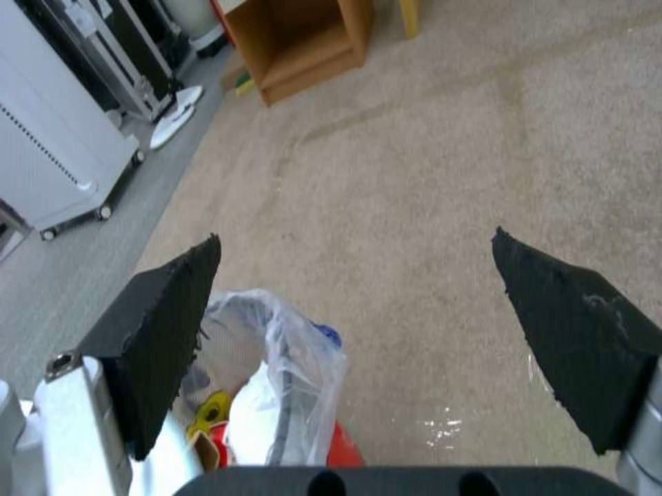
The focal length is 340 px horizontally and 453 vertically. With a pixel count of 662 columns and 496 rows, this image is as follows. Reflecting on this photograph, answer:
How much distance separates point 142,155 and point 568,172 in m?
1.750

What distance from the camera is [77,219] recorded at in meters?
1.708

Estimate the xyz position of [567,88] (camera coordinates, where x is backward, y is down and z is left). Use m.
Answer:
(-0.661, -0.239, -0.467)

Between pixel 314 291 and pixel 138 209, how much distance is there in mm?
1033

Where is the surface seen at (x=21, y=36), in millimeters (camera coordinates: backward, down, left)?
(-1280, -608, 1176)

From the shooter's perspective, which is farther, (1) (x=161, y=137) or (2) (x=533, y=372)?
(1) (x=161, y=137)

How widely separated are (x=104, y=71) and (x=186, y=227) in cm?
116.4

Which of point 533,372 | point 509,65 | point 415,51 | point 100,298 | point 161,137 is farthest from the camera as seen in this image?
point 161,137

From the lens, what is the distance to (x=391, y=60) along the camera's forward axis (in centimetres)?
103.0

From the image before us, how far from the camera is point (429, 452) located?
18.10 inches

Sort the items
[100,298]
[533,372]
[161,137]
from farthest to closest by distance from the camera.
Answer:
[161,137] → [100,298] → [533,372]

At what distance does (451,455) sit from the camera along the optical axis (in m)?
0.447

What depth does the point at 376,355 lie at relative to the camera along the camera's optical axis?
0.564m

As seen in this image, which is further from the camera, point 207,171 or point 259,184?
point 207,171

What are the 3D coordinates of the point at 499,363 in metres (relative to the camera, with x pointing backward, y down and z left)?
(-0.475, 0.121, -0.238)

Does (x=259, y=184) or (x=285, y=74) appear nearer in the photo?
(x=259, y=184)

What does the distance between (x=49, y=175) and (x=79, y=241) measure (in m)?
0.248

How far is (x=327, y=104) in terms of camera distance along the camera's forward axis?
1.073m

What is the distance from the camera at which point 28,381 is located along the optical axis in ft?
3.547

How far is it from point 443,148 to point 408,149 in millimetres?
83

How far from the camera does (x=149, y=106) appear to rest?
6.070 ft

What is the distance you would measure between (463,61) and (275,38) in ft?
2.557

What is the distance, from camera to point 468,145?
707 millimetres
